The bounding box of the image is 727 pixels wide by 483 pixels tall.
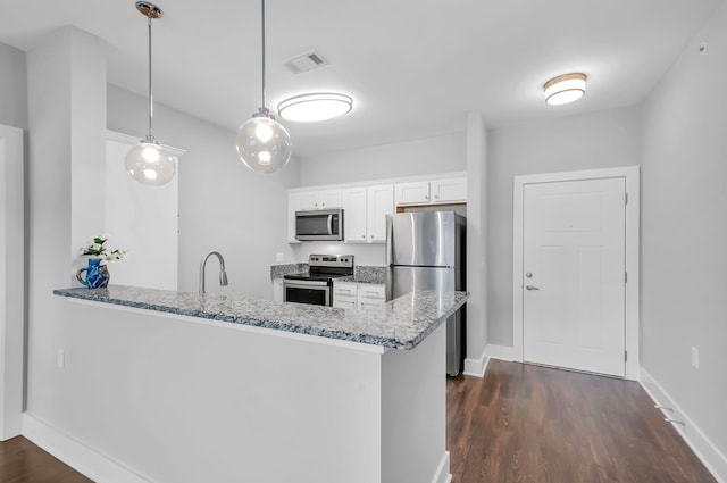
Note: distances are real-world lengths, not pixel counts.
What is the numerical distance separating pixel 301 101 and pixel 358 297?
2.27 metres

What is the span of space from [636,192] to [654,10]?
1857mm

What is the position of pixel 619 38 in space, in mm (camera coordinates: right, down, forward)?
(1661, -1318, 2193)

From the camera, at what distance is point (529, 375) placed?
343 cm

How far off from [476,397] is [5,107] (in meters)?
4.10

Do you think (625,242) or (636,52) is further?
(625,242)

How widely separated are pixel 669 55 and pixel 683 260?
147cm

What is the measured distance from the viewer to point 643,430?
2.39 m

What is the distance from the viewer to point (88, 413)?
77.9 inches

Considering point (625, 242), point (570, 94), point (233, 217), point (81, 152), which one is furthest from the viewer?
point (233, 217)

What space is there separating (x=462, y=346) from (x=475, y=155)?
1987 mm

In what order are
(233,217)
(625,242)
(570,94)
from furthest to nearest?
(233,217) > (625,242) > (570,94)

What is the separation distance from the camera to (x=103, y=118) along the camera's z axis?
7.36ft

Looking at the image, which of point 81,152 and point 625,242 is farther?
point 625,242

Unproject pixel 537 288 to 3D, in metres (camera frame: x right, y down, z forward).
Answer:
(1.92, 0.51, 3.72)

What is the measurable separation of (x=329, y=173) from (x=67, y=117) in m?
3.19

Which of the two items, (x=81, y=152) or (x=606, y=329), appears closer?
(x=81, y=152)

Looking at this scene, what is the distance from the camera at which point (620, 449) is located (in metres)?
2.17

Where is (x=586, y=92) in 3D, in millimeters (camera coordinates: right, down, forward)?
(1999, -1333, 3029)

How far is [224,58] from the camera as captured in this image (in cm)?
243

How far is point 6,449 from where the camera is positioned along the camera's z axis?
6.98 feet

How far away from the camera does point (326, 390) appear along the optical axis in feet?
3.94

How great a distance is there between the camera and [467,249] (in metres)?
3.58
